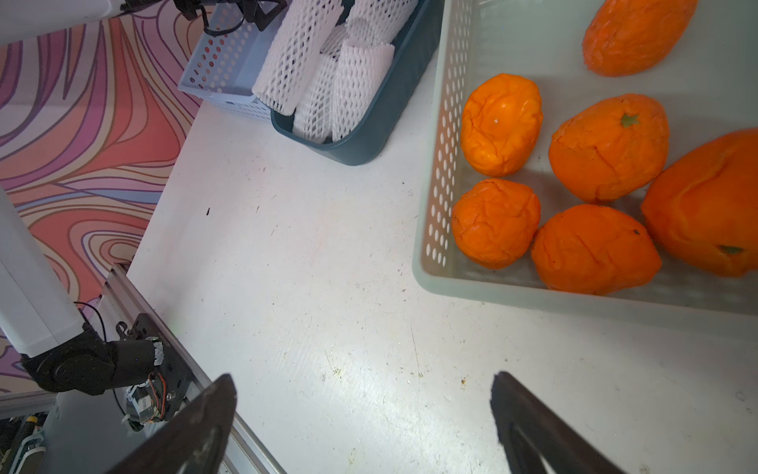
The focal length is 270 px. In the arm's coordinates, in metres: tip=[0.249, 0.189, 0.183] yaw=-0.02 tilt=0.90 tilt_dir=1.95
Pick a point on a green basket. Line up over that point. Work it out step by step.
Green basket: pixel (435, 164)
Going straight down, the gripper lands at: (450, 358)
Offset right in the image ≈ 0.014 m, ignoring height (the point only appears left of the landing spot because of the viewpoint)
Offset up in the image ≈ 0.136 m
Image right, in the arm's axes = (cos(yaw), sin(yaw)) = (cos(-0.02), sin(-0.02)) = (1.000, -0.020)
Image up, in the arm's axes = (-sin(yaw), cos(yaw)) = (0.020, 1.000)
Move = offset right · image right + offset up · image up = 0.014 · (1.000, -0.020) + 0.136 · (0.020, 1.000) = (0.017, 0.136) m
Target = tip + move = (0.249, 0.189) + (0.017, 0.136) = (0.266, 0.325) m
Distance to move = √(0.017² + 0.136²) = 0.137 m
Lined up to begin with (within 0.02 m)? 0.137 ≥ 0.02, so no
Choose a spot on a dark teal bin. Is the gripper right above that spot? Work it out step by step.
Dark teal bin: pixel (370, 139)
Going straight down, the gripper lands at: (450, 358)
Offset right in the image ≈ -0.060 m
Offset up in the image ≈ 0.212 m
Image right, in the arm's axes = (cos(yaw), sin(yaw)) = (cos(-0.02), sin(-0.02)) = (1.000, -0.020)
Image up, in the arm's axes = (-sin(yaw), cos(yaw)) = (0.020, 1.000)
Move = offset right · image right + offset up · image up = -0.060 · (1.000, -0.020) + 0.212 · (0.020, 1.000) = (-0.056, 0.213) m
Target = tip + move = (0.249, 0.189) + (-0.056, 0.213) = (0.193, 0.402) m
Distance to move = √((-0.056)² + 0.213²) = 0.220 m
Lined up (within 0.02 m)? 0.220 ≥ 0.02, so no
